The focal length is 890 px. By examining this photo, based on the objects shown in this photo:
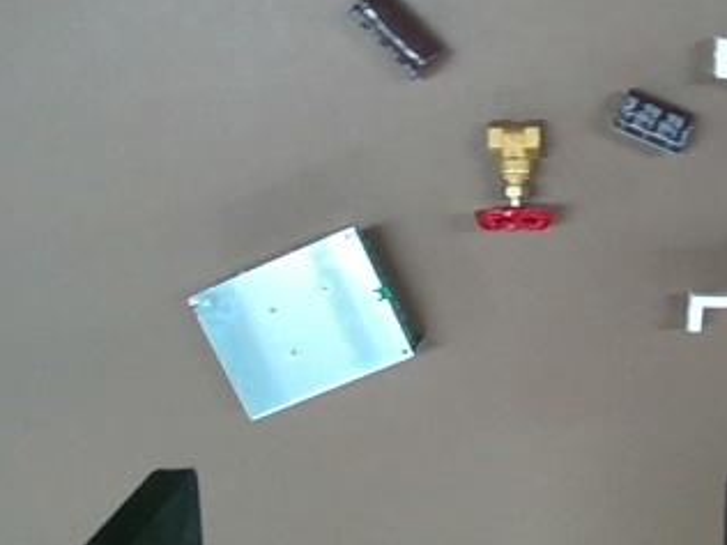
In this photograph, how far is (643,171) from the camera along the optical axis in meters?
0.587

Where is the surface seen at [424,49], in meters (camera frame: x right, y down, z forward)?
(0.040, -0.148, 0.582)

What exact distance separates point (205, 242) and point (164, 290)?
5.0 centimetres

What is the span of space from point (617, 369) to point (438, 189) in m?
0.182

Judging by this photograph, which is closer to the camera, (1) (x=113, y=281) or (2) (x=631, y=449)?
(2) (x=631, y=449)

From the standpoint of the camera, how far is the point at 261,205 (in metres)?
0.658

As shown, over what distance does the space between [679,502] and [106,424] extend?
43.6cm

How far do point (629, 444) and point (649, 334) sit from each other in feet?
0.280

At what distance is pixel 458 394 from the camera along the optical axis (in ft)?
2.169

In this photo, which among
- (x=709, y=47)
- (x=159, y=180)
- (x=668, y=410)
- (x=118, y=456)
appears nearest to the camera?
(x=709, y=47)

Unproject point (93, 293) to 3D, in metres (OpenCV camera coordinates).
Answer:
(-0.196, 0.013, 0.707)

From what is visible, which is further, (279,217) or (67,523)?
(67,523)

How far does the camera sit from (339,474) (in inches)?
27.57

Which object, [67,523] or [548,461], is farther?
[67,523]

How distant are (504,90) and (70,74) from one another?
31.0 cm

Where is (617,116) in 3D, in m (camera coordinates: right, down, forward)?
(0.165, -0.102, 0.559)

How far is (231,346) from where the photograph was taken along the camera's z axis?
65.0 centimetres

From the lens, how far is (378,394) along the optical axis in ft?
2.217

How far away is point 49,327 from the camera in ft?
2.372

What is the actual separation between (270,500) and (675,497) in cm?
30.5

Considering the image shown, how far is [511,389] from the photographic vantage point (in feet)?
2.135

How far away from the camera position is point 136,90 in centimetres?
65.7

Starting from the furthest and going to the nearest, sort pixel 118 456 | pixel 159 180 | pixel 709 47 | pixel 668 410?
1. pixel 118 456
2. pixel 159 180
3. pixel 668 410
4. pixel 709 47
